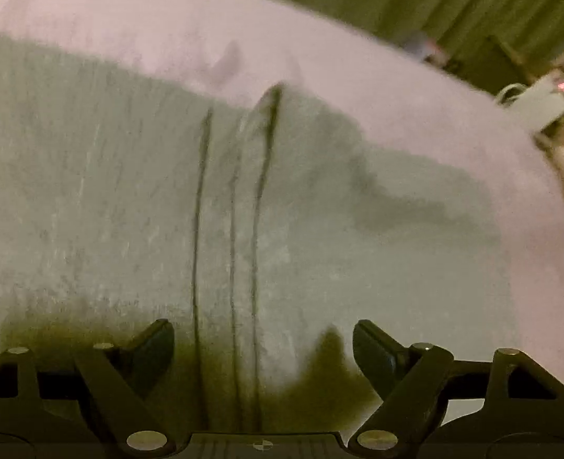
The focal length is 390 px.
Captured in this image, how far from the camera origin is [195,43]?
0.27 m

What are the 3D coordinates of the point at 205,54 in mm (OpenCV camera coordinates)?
(-56, -130, 266)

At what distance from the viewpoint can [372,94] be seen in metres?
0.34

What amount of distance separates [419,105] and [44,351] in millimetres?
385

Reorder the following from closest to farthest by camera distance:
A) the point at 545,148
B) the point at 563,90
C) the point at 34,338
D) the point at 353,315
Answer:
the point at 34,338 → the point at 353,315 → the point at 545,148 → the point at 563,90

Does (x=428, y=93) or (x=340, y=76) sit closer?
(x=340, y=76)

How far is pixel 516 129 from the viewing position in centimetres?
54.3

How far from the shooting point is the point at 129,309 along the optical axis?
141 millimetres

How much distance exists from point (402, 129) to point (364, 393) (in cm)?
24.0

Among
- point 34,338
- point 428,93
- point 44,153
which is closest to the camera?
point 34,338

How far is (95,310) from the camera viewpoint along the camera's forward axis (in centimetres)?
13.4

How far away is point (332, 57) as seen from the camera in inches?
13.72

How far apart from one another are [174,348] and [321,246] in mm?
84

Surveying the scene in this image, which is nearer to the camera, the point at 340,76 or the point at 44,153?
the point at 44,153

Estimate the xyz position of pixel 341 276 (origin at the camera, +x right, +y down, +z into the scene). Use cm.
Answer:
(2.8, 2.2, 18.1)

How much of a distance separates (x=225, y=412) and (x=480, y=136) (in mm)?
426

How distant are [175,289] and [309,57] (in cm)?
26.1

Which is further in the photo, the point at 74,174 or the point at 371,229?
the point at 371,229

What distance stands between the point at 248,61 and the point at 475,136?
0.937ft

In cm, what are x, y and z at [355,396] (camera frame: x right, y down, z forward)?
(3.2, 7.3, 15.9)

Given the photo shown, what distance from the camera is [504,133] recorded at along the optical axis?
0.49 meters

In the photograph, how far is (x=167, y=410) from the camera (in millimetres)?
124

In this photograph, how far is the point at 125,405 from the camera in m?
0.07
